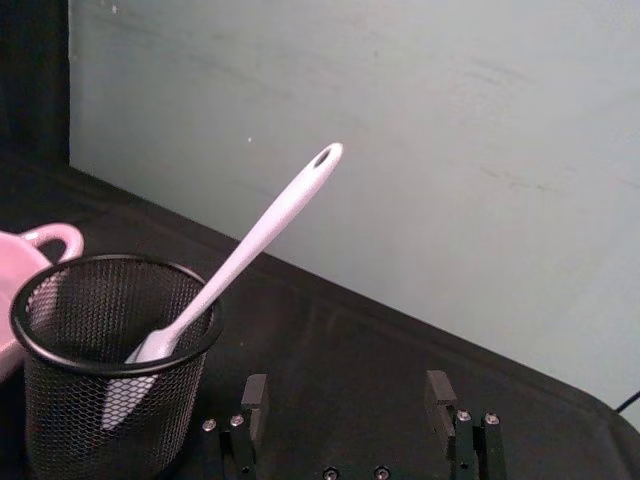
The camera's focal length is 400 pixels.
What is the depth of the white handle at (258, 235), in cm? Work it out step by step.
Physical span: about 12.9 cm
Edges: (172, 331), (341, 145)
Span in the image = sqrt((341 - 172)^2 + (331 - 145)^2) = 251 px
Distance = focal length * physical span / span in the image = 400 * 12.9 / 251 = 20.6 cm
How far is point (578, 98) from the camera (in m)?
0.582
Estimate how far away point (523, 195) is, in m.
0.652
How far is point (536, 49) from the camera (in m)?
0.575
